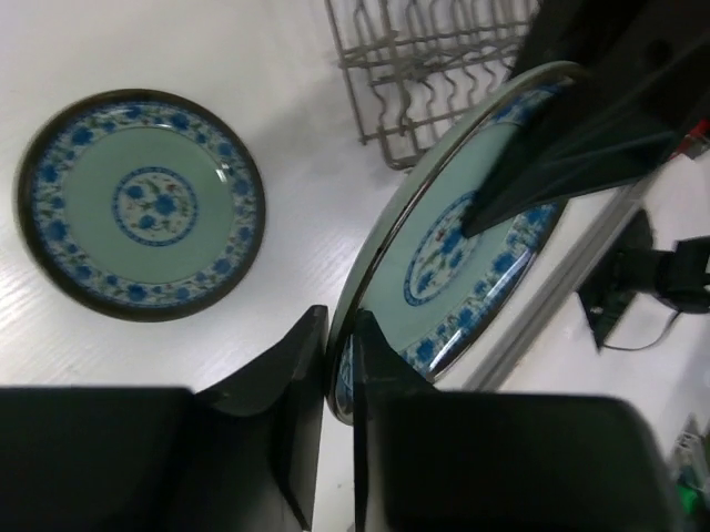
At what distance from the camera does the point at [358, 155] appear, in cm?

Roughly 38.0 centimeters.

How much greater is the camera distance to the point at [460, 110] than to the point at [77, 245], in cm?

Roughly 16.6 centimeters.

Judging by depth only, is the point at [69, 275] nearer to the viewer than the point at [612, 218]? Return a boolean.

True

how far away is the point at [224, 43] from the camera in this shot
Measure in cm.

Roughly 30.9 centimeters.

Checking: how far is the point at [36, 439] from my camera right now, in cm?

Roughly 3.2 centimeters.

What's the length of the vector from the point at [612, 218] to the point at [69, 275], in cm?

Roughly 64.6 centimeters.

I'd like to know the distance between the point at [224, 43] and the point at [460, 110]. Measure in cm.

Roughly 23.3 centimeters.

